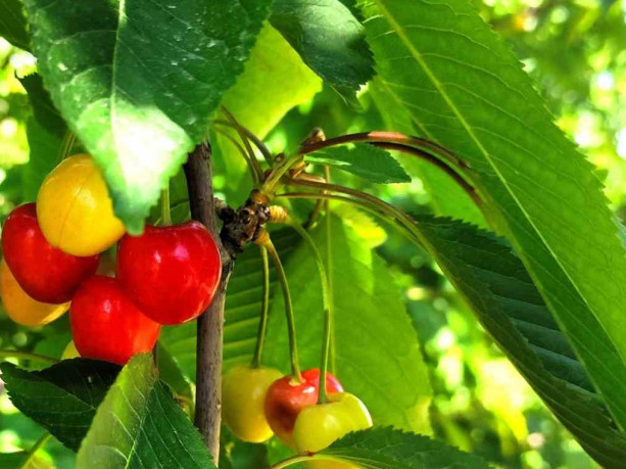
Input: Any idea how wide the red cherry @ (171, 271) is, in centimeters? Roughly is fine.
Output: about 2 cm
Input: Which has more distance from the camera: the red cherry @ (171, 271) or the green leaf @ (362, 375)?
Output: the green leaf
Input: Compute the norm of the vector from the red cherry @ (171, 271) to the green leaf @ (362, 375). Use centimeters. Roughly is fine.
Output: about 13 cm
